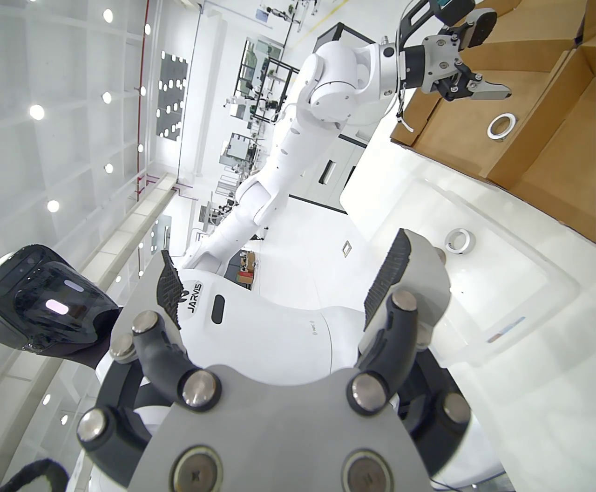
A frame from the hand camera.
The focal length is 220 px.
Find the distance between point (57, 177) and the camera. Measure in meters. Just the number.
3.52

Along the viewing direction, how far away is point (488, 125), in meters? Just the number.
0.41

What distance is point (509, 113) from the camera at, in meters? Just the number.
0.37

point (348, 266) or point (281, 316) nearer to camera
point (281, 316)

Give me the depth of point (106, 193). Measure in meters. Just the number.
4.71

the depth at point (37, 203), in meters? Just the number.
3.29

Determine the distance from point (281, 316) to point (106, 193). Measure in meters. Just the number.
5.79

